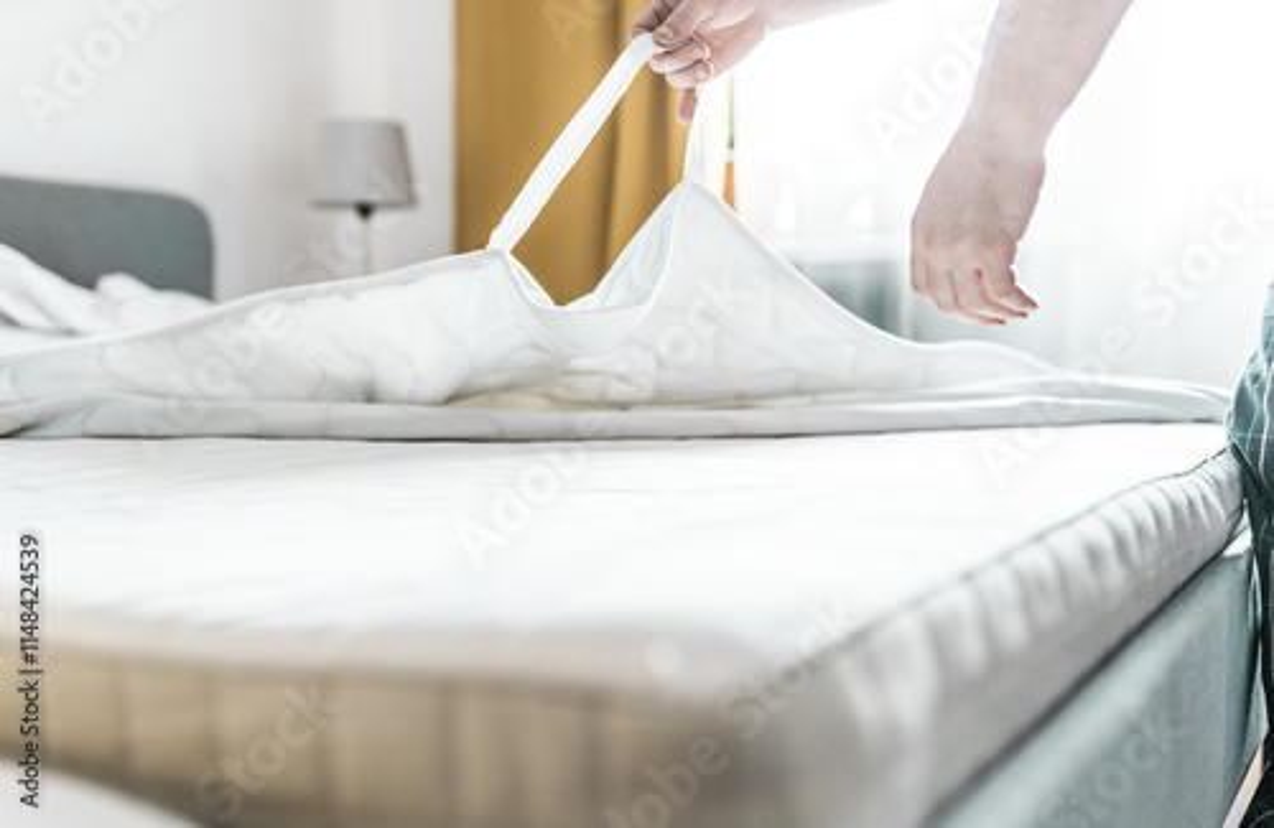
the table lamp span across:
0.22m
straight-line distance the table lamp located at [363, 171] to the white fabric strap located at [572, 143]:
2.48m
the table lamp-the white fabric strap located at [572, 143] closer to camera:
the white fabric strap
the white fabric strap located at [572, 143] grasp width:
0.03m
